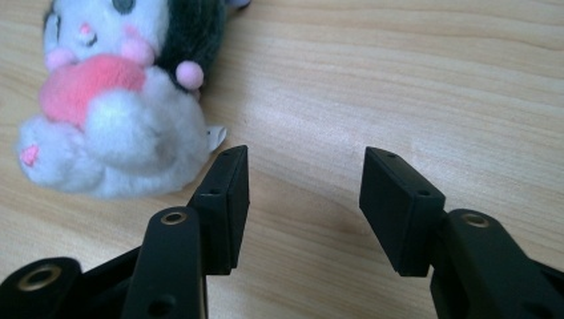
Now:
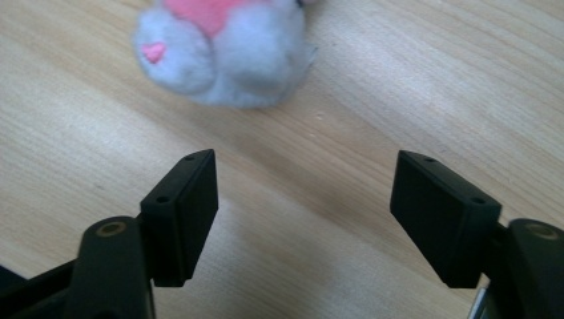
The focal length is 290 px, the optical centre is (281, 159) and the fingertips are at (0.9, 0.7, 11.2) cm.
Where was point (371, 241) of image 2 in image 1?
out of view
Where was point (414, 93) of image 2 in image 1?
[334, 147]
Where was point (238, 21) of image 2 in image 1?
[96, 108]
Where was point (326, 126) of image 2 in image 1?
[253, 199]
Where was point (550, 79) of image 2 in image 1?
[459, 104]
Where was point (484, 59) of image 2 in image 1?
[390, 101]
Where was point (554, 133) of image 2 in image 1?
[487, 152]
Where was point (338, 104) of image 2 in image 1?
[260, 174]
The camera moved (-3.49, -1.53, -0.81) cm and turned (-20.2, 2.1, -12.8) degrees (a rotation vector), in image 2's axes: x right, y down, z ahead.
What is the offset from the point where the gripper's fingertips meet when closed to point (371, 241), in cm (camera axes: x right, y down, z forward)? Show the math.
In image 1: out of view, so can't triangulate
Depth: about 13.1 cm
Right of the camera = (x - centre x) * depth / focal length = (371 - 281) * 13.1 / 290 = 4.1 cm
Down from the camera = (y - centre y) * depth / focal length = (241 - 159) * 13.1 / 290 = 3.7 cm
From the fingertips = (right, down, depth) - fingertips = (4.1, 3.7, 13.1) - (0.9, 0.7, 11.2) = (3.2, 3.0, 1.9) cm
If I closed now, would that point be between the fingertips? no
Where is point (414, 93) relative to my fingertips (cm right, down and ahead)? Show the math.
In image 1: (334, 147)
Lens distortion: small
With the camera's turn undone = (334, 147) rotated by (20.2, -2.1, 12.8) degrees = (340, 52)
Parallax in x = 340 - 414 = -74 px
Pixels from centre = 340 - 281 = 59 px
Depth = (focal length * move right - pixels from centre * move ahead) / parallax = (290 * (-3.49) - 59 * (-0.81)) / (-74) = (-1012.1 - (-47.79)) / (-74) = -964.31 / (-74) = 13.0 cm
Right of the camera = (x - centre x) * depth / focal length = (414 - 281) * 13.0 / 290 = 6.0 cm
Down from the camera = (y - centre y) * depth / focal length = (93 - 159) * 13.0 / 290 = -3.0 cm
From the fingertips = (right, down, depth) - fingertips = (6.0, -3.0, 13.0) - (0.9, 0.7, 11.2) = (5.1, -3.7, 1.8) cm
If I closed now, would that point be between the fingertips? no
